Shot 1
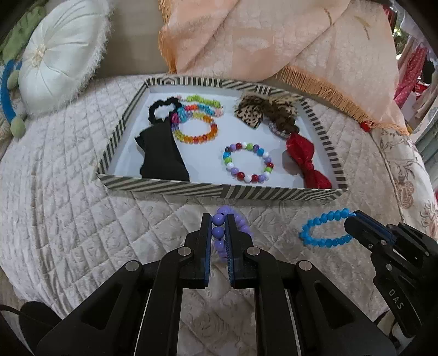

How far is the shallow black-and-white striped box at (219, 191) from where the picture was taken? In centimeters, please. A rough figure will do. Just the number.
19
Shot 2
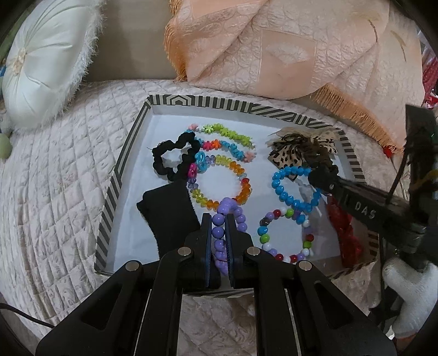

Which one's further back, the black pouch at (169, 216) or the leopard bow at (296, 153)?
leopard bow
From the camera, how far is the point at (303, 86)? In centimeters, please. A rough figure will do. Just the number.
27
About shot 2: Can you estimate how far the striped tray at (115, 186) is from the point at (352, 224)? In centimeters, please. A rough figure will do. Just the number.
33
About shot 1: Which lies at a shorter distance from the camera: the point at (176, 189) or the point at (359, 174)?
point at (176, 189)
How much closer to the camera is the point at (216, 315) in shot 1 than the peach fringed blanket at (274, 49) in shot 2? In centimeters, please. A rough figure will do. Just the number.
10
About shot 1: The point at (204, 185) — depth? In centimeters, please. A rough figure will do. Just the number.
18
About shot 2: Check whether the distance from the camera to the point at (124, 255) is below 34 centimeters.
yes
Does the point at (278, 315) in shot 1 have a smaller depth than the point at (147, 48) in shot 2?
yes
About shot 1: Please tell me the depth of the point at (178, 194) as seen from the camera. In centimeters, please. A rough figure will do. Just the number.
20
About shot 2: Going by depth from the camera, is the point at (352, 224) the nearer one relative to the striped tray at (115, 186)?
no
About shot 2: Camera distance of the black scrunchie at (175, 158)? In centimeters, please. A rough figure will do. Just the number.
21
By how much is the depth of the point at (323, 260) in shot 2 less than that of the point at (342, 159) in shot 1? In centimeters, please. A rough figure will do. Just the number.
13
